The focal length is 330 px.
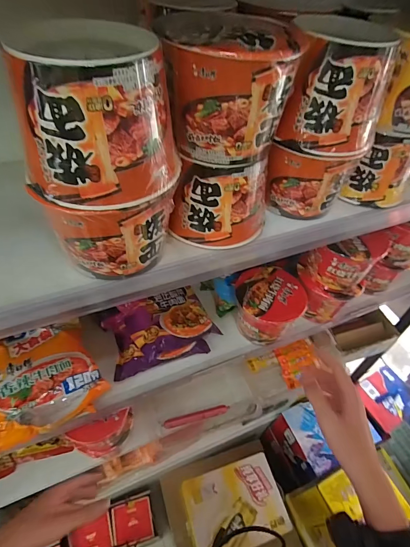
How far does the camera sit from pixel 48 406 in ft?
1.65

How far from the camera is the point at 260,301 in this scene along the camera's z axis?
24.18 inches

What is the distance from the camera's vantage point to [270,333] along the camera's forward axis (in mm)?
635

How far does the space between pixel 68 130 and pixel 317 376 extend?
1.400 ft

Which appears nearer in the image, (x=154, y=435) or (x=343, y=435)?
(x=343, y=435)

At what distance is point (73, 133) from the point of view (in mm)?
245

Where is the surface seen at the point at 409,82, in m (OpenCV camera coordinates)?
(0.243, -0.226, 0.387)

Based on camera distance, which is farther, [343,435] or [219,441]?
[219,441]

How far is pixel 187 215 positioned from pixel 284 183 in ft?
0.45

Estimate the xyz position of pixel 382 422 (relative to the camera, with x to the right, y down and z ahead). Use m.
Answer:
(0.600, 0.505, 1.119)

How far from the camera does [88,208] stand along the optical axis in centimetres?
28.7

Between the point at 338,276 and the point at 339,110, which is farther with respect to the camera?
the point at 338,276

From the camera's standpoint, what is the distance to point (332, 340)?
0.94 m

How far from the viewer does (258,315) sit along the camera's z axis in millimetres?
595

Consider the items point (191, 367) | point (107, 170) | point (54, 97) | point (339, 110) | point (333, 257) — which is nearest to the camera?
point (54, 97)

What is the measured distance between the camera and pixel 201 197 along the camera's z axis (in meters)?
0.38

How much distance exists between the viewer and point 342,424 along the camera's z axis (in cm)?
41.6

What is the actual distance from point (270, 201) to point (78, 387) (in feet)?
1.34

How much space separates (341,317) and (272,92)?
559 mm

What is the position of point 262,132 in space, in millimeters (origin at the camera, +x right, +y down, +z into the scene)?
(58, -142, 330)

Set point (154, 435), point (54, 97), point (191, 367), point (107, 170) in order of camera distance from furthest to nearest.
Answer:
point (154, 435) → point (191, 367) → point (107, 170) → point (54, 97)

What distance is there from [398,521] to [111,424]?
488mm

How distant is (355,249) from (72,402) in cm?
52.6
